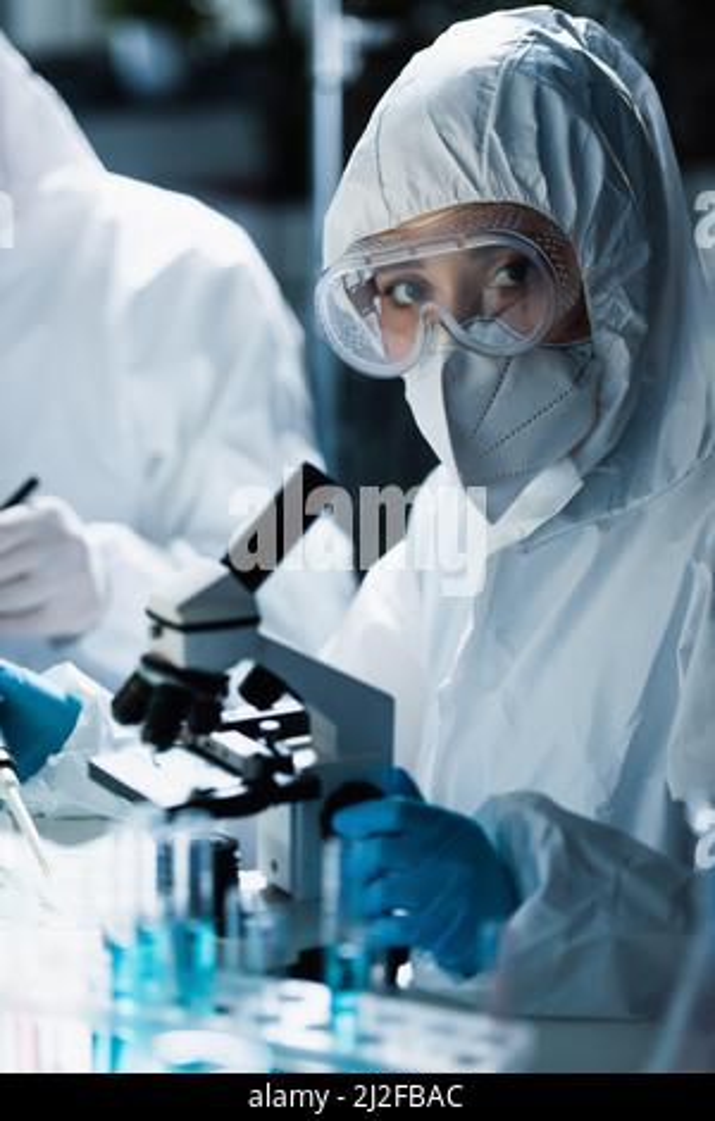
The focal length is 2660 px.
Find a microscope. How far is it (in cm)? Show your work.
Pixel: (277, 709)
Edge pixels: (234, 542), (272, 886)
Size in pixels = sqrt((272 - 234)^2 + (886 - 542)^2) = 346 px
Real size: about 19.6 cm
Depth = focal length * real size / size in pixels = 2660 * 19.6 / 346 = 150.7 cm
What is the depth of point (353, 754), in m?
1.519
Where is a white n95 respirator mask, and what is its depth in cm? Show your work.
Pixel: (504, 411)
Edge pixels: (415, 420), (597, 399)
Size in pixels = sqrt((597 - 415)^2 + (420 - 399)^2) = 183 px
Real size: about 11.3 cm
Depth = focal length * real size / size in pixels = 2660 * 11.3 / 183 = 164.3 cm
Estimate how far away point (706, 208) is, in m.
1.705
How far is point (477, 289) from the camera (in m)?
1.618
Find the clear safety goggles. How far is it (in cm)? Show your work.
Pixel: (446, 292)
Edge pixels: (318, 318), (570, 268)
Size in pixels = sqrt((570 - 318)^2 + (318 - 268)^2) = 257 px
Real size: about 15.7 cm
Depth = focal length * real size / size in pixels = 2660 * 15.7 / 257 = 162.5 cm
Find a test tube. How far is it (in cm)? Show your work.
Pixel: (344, 938)
Edge pixels: (339, 840), (349, 1045)
Size in pixels = sqrt((349 - 339)^2 + (1045 - 840)^2) = 205 px
Real size: about 11.3 cm
Depth = focal length * real size / size in pixels = 2660 * 11.3 / 205 = 146.6 cm
